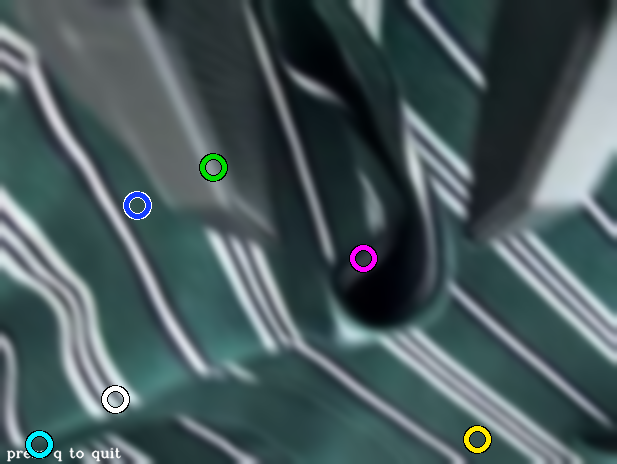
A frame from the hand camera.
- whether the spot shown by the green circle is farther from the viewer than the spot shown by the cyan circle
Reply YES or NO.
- NO.
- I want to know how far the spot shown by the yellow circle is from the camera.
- 6.4 inches.
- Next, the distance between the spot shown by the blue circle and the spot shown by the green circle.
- 2.2 inches.
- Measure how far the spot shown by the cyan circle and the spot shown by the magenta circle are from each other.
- 4.0 inches.
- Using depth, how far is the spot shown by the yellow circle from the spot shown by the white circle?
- 4.4 inches.
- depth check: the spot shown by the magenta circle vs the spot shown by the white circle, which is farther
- The spot shown by the white circle.
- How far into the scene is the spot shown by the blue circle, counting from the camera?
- 4.8 inches.
